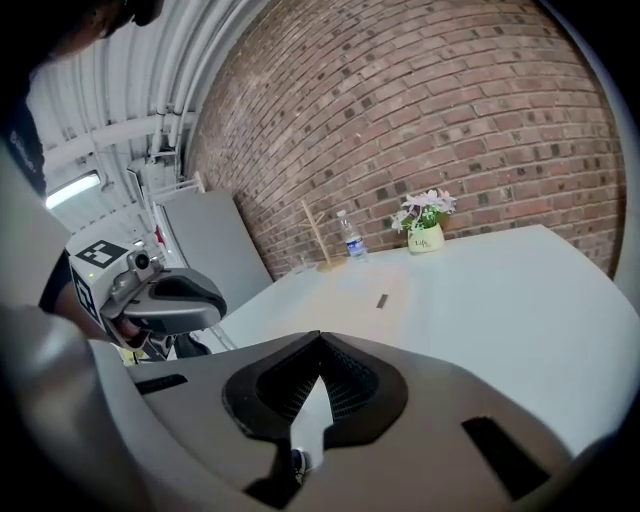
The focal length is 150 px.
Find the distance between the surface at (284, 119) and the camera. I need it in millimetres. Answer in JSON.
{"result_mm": 600}
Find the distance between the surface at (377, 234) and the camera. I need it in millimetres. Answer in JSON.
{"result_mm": 633}
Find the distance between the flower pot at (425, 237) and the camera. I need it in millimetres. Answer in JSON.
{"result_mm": 427}
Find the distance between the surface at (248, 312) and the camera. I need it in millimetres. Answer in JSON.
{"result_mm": 620}
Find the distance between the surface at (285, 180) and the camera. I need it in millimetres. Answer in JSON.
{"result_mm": 777}
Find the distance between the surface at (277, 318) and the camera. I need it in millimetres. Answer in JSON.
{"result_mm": 479}
